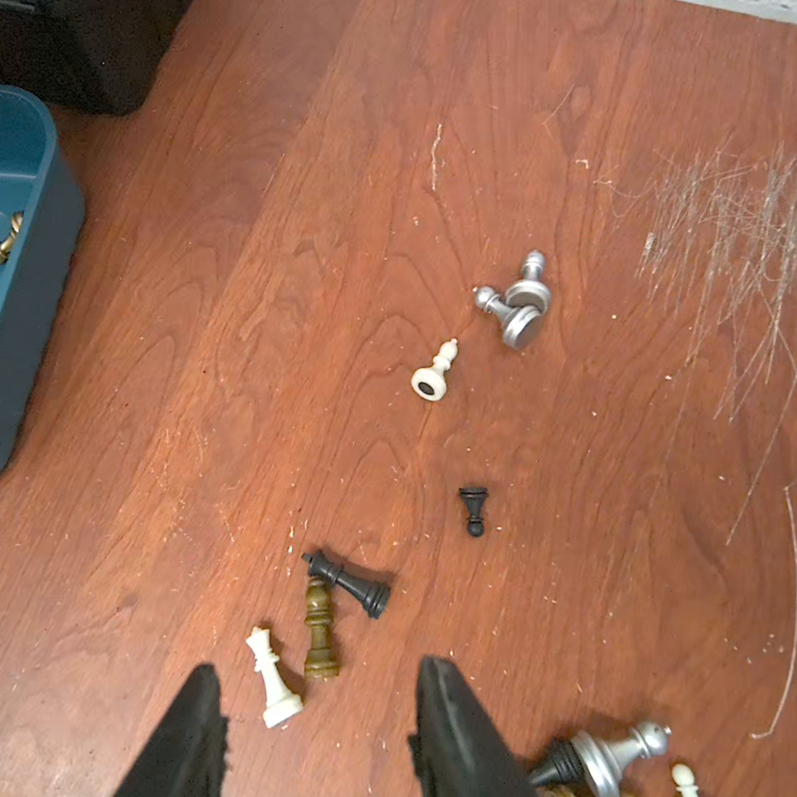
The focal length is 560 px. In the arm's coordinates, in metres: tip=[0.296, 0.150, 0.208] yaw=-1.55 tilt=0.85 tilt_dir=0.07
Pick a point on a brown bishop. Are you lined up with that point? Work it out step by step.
Brown bishop: pixel (320, 632)
Going straight down, the gripper lands at: (352, 648)
Error right in the image ~ -0.016 m
Error up in the image ~ 0.007 m
Image right, in the arm's axes = (cos(yaw), sin(yaw)) = (cos(-1.55), sin(-1.55)) = (0.021, -1.000)
Image up, in the arm's axes = (-sin(yaw), cos(yaw)) = (1.000, 0.021)
Move = error right * image right + error up * image up = -0.016 * (0.021, -1.000) + 0.007 * (1.000, 0.021) = (0.007, 0.016) m
Goal = tip + move = (0.296, 0.150) + (0.007, 0.016) = (0.303, 0.166) m
Distance to move = sqrt(0.007**2 + 0.016**2) = 0.017 m
Lined up (within 0.02 m)? 0.017 < 0.02, so yes
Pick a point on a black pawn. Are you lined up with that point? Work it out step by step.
Black pawn: pixel (474, 507)
Going straight down, the gripper lands at: (352, 648)
Error right in the image ~ 0.064 m
Error up in the image ~ 0.065 m
Image right, in the arm's axes = (cos(yaw), sin(yaw)) = (cos(-1.55), sin(-1.55)) = (0.021, -1.000)
Image up, in the arm's axes = (-sin(yaw), cos(yaw)) = (1.000, 0.021)
Move = error right * image right + error up * image up = 0.064 * (0.021, -1.000) + 0.065 * (1.000, 0.021) = (0.066, -0.063) m
Goal = tip + move = (0.296, 0.150) + (0.066, -0.063) = (0.362, 0.087) m
Distance to move = sqrt(0.066**2 + (-0.063)**2) = 0.091 m
Lined up (within 0.02 m)? 0.091 >= 0.02, so no
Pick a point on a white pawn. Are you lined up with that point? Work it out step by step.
White pawn: pixel (436, 370)
Going straight down, the gripper lands at: (352, 648)
Error right in the image ~ 0.048 m
Error up in the image ~ 0.135 m
Image right, in the arm's axes = (cos(yaw), sin(yaw)) = (cos(-1.55), sin(-1.55)) = (0.021, -1.000)
Image up, in the arm's axes = (-sin(yaw), cos(yaw)) = (1.000, 0.021)
Move = error right * image right + error up * image up = 0.048 * (0.021, -1.000) + 0.135 * (1.000, 0.021) = (0.136, -0.045) m
Goal = tip + move = (0.296, 0.150) + (0.136, -0.045) = (0.432, 0.105) m
Distance to move = sqrt(0.136**2 + (-0.045)**2) = 0.143 m
Lined up (within 0.02 m)? 0.143 >= 0.02, so no
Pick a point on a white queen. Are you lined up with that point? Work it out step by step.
White queen: pixel (275, 678)
Going straight down, the gripper lands at: (352, 648)
Error right in the image ~ -0.037 m
Error up in the image ~ -0.012 m
Image right, in the arm's axes = (cos(yaw), sin(yaw)) = (cos(-1.55), sin(-1.55)) = (0.021, -1.000)
Image up, in the arm's axes = (-sin(yaw), cos(yaw)) = (1.000, 0.021)
Move = error right * image right + error up * image up = -0.037 * (0.021, -1.000) + (-0.012) * (1.000, 0.021) = (-0.013, 0.037) m
Goal = tip + move = (0.296, 0.150) + (-0.013, 0.037) = (0.283, 0.187) m
Distance to move = sqrt((-0.013)**2 + 0.037**2) = 0.039 m
Lined up (within 0.02 m)? 0.039 >= 0.02, so no
